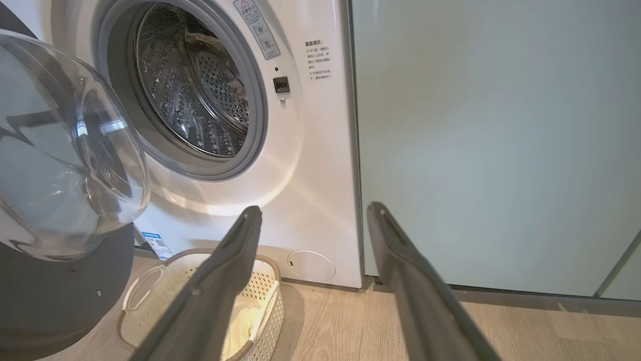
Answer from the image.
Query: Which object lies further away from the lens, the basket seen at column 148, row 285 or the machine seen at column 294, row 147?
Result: The basket is further.
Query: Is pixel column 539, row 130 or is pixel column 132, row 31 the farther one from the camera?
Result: Farther: pixel column 132, row 31
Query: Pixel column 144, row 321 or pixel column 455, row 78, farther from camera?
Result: Pixel column 144, row 321 is the farther one.
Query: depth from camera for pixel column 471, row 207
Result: Somewhere near 40.0 centimeters.
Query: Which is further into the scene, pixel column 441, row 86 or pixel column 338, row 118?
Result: Pixel column 338, row 118 is the farther one.
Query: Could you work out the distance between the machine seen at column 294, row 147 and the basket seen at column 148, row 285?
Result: Approximately 42.5 centimeters.
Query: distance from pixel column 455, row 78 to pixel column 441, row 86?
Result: Estimated: 1.7 centimeters.
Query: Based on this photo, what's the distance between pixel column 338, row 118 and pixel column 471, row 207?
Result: I get 24.6 centimeters.
